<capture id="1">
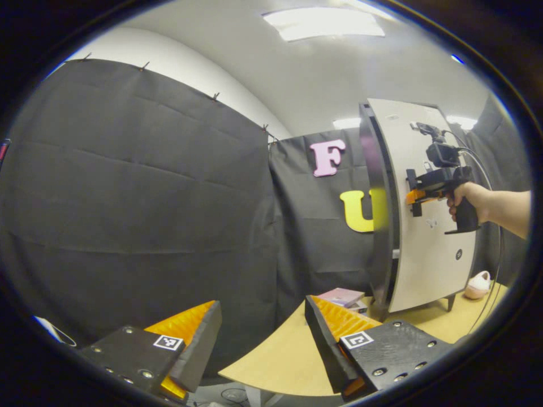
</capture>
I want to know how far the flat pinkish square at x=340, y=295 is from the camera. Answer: About 67.7 cm
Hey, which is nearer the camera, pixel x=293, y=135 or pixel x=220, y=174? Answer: Pixel x=220, y=174
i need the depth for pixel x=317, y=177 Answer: About 134.0 cm
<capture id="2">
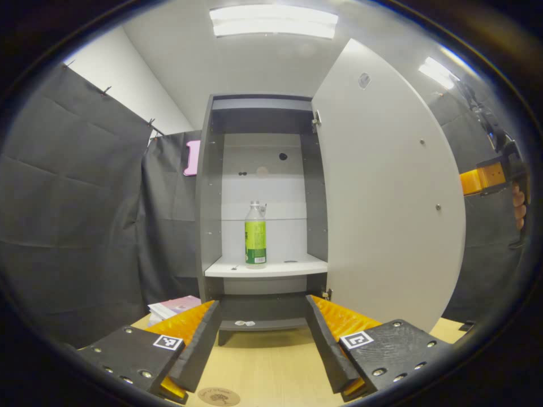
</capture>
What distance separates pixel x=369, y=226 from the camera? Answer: About 31.8 cm
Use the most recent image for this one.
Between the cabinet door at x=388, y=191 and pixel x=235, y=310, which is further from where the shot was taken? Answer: Pixel x=235, y=310
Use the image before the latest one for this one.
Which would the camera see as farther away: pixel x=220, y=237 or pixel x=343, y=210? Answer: Pixel x=343, y=210
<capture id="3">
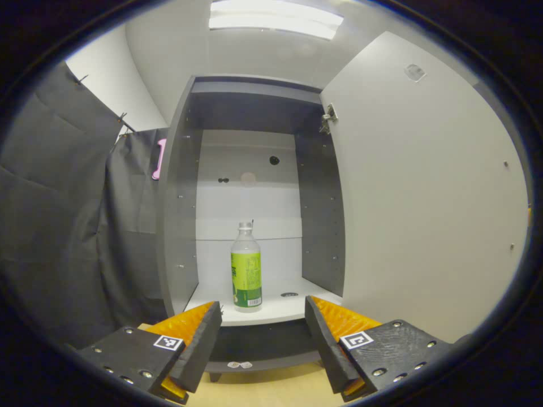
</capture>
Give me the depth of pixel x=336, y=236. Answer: About 42.0 cm
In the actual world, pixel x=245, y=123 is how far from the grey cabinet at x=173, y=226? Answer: About 48.5 cm
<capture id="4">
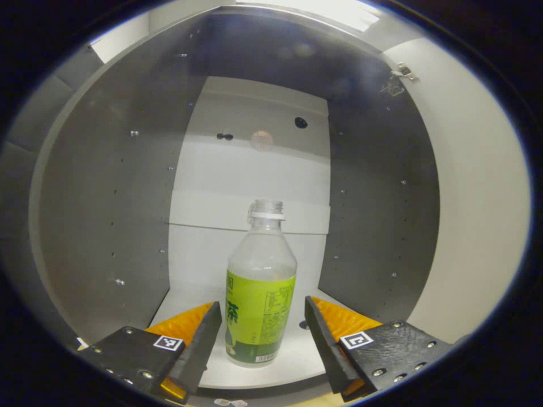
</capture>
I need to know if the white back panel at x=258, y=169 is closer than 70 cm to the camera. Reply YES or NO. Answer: YES
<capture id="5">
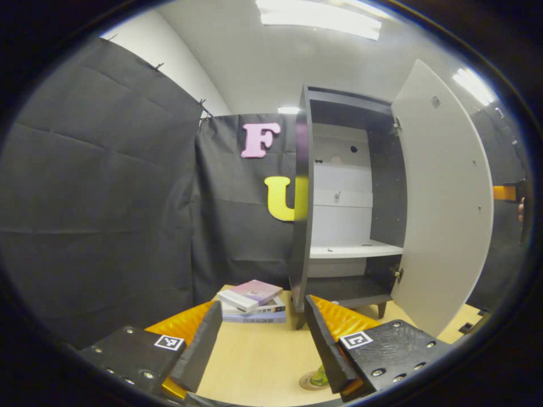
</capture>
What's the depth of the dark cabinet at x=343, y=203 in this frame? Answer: About 78.9 cm
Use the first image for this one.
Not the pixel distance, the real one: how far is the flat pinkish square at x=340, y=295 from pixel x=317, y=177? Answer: About 97.0 cm
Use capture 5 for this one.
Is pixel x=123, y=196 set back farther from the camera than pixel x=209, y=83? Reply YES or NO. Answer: NO
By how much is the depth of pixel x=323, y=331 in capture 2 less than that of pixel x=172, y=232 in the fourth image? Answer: 24.0 cm
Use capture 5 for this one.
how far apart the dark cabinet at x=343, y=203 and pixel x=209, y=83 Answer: About 263.2 cm
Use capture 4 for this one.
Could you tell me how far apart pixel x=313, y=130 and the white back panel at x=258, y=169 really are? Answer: About 21.1 cm
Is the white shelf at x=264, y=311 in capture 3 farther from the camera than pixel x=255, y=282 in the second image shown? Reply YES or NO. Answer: NO
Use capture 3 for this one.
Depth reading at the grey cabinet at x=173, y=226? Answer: About 30.5 cm
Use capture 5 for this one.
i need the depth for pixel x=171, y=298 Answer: About 76.6 cm
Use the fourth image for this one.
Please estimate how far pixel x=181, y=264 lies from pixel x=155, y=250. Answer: About 10.3 cm
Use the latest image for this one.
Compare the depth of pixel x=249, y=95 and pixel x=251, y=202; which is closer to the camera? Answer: Pixel x=251, y=202
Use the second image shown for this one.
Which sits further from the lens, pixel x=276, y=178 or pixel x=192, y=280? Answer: Pixel x=192, y=280
